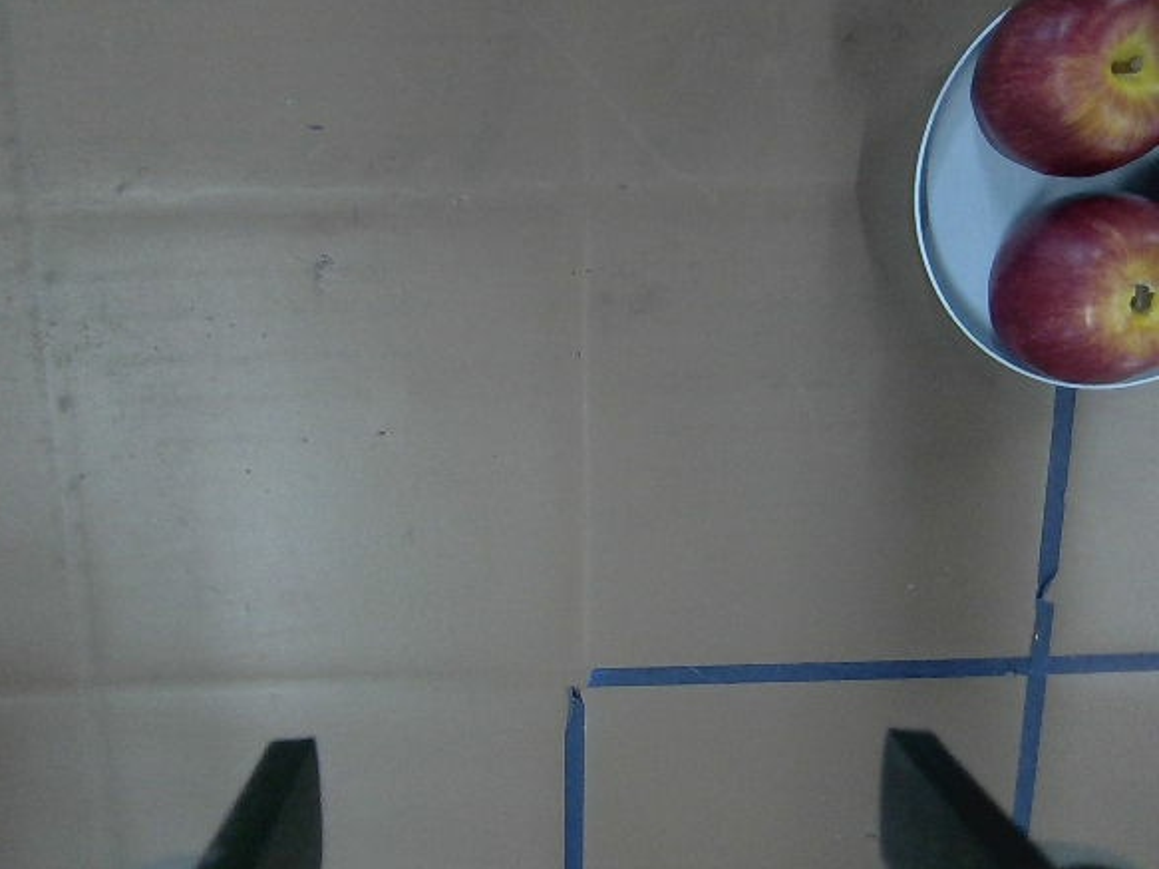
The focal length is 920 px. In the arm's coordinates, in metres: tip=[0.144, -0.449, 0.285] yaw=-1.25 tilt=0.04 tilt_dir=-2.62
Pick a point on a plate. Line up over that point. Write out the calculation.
Plate: pixel (971, 193)
Going straight down, the gripper lands at: (549, 467)
Gap right in the image ≈ 0.193 m
Gap up in the image ≈ 0.124 m
Image right, in the arm's axes = (cos(yaw), sin(yaw)) = (cos(-1.25), sin(-1.25)) = (0.315, -0.949)
Image up, in the arm's axes = (-sin(yaw), cos(yaw)) = (0.949, 0.315)
Move = gap right × image right + gap up × image up = 0.193 × (0.315, -0.949) + 0.124 × (0.949, 0.315) = (0.178, -0.144) m
New position = tip + move = (0.144, -0.449) + (0.178, -0.144) = (0.322, -0.593) m
Length of the move = √(0.178² + (-0.144)²) = 0.229 m
Lined up to begin with (within 0.02 m)? 0.229 ≥ 0.02, so no
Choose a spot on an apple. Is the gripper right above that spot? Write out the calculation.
Apple: pixel (1076, 265)
Going straight down, the gripper lands at: (549, 467)
Gap right in the image ≈ 0.211 m
Gap up in the image ≈ 0.089 m
Image right, in the arm's axes = (cos(yaw), sin(yaw)) = (cos(-1.25), sin(-1.25)) = (0.315, -0.949)
Image up, in the arm's axes = (-sin(yaw), cos(yaw)) = (0.949, 0.315)
Move = gap right × image right + gap up × image up = 0.211 × (0.315, -0.949) + 0.089 × (0.949, 0.315) = (0.151, -0.172) m
New position = tip + move = (0.144, -0.449) + (0.151, -0.172) = (0.295, -0.621) m
Length of the move = √(0.151² + (-0.172)²) = 0.229 m
Lined up (within 0.02 m)? 0.229 ≥ 0.02, so no
